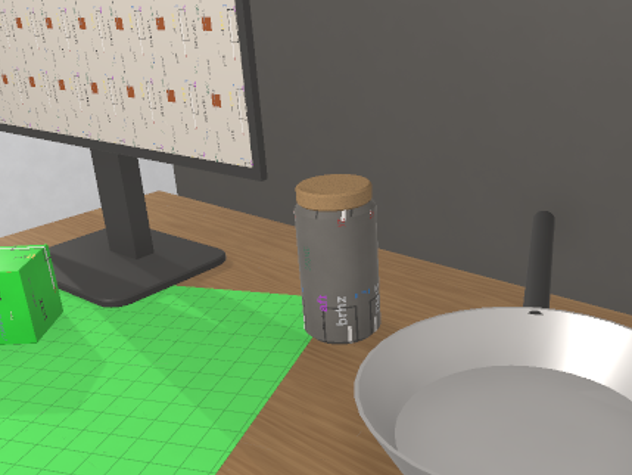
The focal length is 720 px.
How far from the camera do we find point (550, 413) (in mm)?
521

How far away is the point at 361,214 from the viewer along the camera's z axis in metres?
0.61

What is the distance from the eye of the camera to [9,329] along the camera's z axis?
694mm

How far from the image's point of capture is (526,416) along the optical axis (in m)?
0.52

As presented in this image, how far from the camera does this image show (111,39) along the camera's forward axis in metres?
0.74

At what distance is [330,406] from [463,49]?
1.333ft

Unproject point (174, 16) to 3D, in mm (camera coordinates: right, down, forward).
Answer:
(-126, -197, 668)

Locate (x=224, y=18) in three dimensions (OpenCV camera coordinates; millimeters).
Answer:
(-76, -184, 625)

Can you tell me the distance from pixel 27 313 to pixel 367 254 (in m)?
0.33

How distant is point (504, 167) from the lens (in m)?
0.76

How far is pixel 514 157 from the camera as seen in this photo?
0.75 metres

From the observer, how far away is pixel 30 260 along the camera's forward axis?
2.286ft

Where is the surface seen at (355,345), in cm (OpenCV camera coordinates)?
(3.6, 9.8, 64.8)

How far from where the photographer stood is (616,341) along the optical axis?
55.2 centimetres
